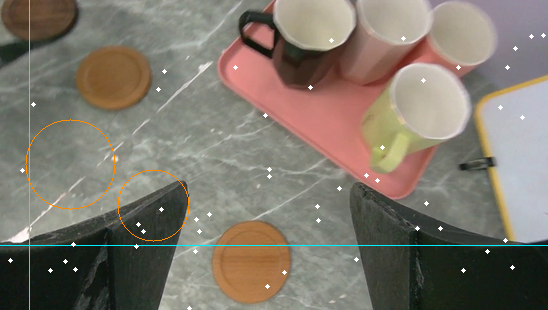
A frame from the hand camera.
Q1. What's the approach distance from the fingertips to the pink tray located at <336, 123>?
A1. 7.7 inches

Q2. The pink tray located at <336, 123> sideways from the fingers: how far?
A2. right: 3.2 inches

